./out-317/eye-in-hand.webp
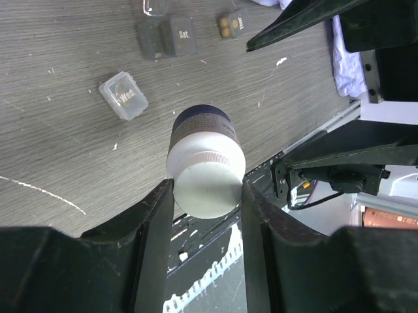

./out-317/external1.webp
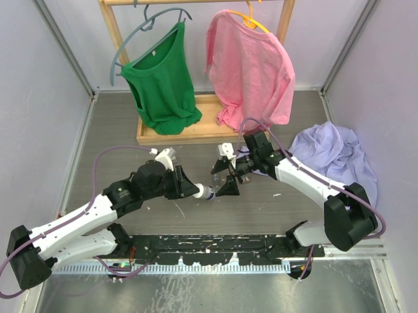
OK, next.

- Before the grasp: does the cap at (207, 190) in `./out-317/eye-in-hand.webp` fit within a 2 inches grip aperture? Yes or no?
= yes
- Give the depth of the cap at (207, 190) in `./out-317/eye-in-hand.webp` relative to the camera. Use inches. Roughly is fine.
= 5
